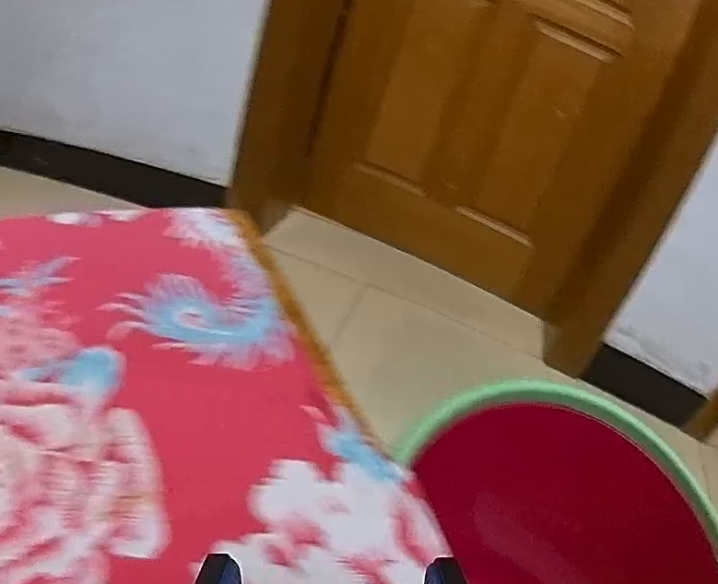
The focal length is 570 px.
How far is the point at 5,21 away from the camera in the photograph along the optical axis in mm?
1289

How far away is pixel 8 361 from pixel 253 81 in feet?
3.736

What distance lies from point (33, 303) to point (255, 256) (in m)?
0.142

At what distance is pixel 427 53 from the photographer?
136.6 centimetres

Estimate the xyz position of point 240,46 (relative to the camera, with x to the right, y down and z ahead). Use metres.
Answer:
(-0.263, -0.583, 1.224)

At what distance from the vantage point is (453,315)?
1426mm

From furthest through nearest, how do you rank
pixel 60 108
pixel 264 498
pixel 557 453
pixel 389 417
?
pixel 60 108 > pixel 389 417 > pixel 557 453 > pixel 264 498

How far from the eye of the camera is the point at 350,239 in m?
1.605

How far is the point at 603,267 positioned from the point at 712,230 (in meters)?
0.280

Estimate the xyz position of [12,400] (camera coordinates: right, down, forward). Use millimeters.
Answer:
(-152, 40, 214)

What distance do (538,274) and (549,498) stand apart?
119.3cm

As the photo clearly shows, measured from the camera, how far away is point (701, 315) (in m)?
1.201

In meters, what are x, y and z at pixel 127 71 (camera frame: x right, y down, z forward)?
(-0.574, -0.597, 1.313)

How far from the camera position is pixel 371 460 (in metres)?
0.239

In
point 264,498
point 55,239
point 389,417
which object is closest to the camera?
point 264,498

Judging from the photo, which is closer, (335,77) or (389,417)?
(389,417)

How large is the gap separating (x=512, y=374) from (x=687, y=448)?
53.7cm

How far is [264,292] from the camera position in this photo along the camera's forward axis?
32.5cm

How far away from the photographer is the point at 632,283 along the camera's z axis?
3.971 ft

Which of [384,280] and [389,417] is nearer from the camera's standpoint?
[389,417]

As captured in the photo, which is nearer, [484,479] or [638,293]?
[484,479]

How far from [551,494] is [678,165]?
38.18 inches

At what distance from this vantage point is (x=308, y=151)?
156.1 cm
